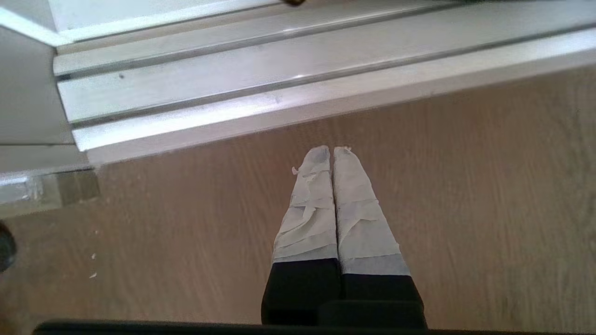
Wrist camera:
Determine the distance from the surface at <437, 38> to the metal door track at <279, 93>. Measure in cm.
14.3 cm
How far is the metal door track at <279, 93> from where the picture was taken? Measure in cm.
26.0 cm
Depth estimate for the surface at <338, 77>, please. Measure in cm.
26.0 cm
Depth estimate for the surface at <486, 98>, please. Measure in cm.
33.1 cm
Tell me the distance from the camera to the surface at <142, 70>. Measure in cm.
25.3 cm
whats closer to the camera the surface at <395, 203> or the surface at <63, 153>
The surface at <63, 153>
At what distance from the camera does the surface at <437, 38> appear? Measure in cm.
25.6 cm
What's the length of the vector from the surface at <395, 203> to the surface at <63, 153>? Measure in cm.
32.0 cm
